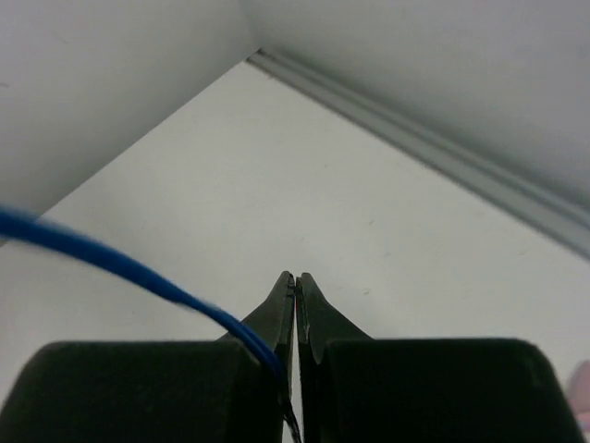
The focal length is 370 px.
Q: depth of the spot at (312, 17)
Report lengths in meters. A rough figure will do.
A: In this image, the depth of the spot at (312, 17) is roughly 0.54 meters.
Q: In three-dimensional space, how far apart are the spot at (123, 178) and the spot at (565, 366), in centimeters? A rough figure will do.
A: From the spot at (123, 178) to the spot at (565, 366) it is 60 centimeters.
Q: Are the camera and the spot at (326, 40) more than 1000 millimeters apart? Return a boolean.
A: False
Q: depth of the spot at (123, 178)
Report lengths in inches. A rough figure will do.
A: The spot at (123, 178) sits 23 inches from the camera.
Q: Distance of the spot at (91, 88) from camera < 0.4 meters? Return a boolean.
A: False
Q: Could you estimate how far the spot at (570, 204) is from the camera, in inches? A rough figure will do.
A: The spot at (570, 204) is at a depth of 15 inches.
